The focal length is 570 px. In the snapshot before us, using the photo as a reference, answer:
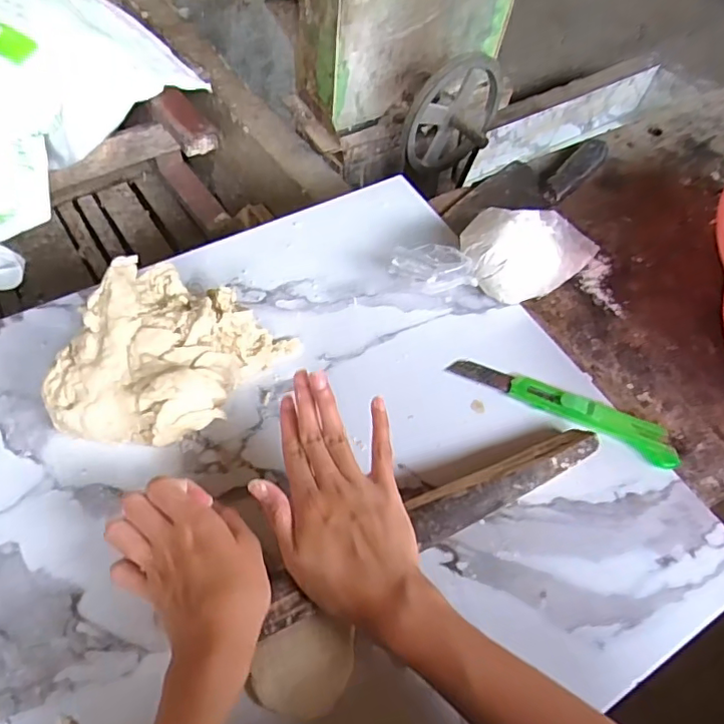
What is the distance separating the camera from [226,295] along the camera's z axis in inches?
19.08

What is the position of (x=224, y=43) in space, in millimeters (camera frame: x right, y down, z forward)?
(-367, -848, 1518)

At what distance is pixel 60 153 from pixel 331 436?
736mm

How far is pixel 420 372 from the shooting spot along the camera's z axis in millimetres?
499

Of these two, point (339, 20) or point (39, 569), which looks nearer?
point (39, 569)

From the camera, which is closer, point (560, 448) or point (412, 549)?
point (412, 549)

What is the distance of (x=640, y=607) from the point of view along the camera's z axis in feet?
1.327

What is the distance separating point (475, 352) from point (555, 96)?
172.1cm

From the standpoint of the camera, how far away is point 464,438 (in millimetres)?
479

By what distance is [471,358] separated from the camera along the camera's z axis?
0.507m

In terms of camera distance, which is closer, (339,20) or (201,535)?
(201,535)

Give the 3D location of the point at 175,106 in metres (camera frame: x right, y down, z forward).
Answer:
(-0.293, -0.402, 0.898)

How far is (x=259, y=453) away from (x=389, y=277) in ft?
0.698

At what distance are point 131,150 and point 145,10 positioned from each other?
0.408m

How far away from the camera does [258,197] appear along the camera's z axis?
109.4 cm

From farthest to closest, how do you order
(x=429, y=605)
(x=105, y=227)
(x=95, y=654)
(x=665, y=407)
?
(x=105, y=227) > (x=665, y=407) > (x=95, y=654) > (x=429, y=605)

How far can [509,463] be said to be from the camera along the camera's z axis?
1.430ft

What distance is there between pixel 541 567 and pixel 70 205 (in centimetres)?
106.7

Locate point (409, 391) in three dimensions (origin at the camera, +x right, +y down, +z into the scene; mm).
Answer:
(41, 26, 491)

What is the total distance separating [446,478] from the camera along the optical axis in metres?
0.445

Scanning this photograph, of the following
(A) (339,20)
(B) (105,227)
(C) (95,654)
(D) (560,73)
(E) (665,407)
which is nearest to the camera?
(C) (95,654)

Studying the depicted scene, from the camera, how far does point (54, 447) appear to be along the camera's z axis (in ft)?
1.441

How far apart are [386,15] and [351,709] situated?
86.3 centimetres
